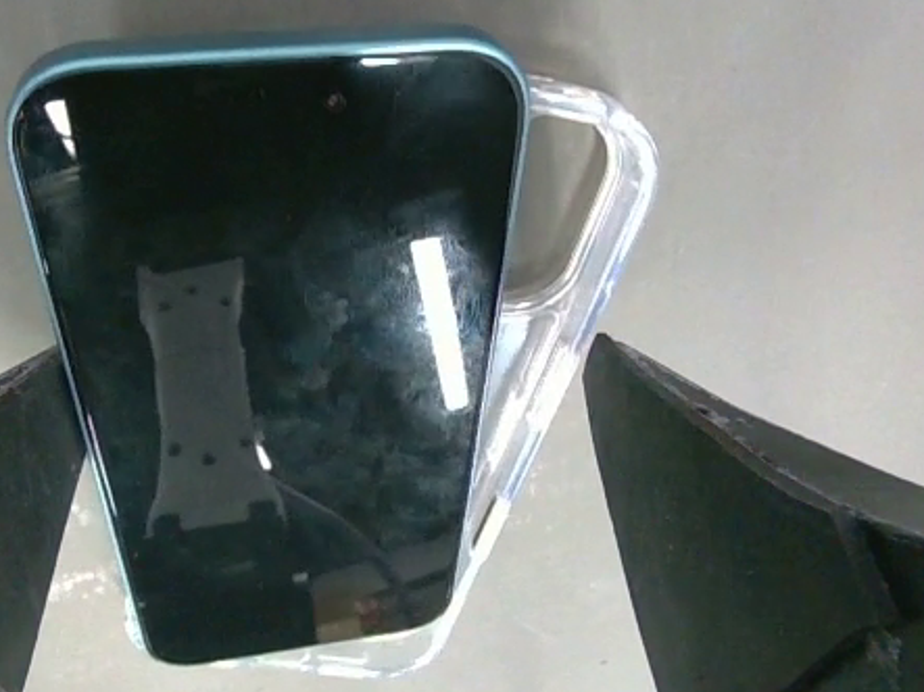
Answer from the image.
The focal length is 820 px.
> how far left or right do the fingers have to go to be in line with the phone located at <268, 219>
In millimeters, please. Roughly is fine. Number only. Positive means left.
+10
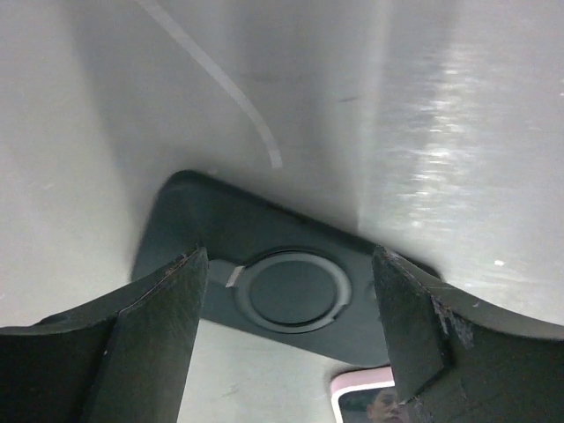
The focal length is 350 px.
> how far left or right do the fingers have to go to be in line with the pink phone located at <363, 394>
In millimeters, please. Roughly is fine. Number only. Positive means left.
-48
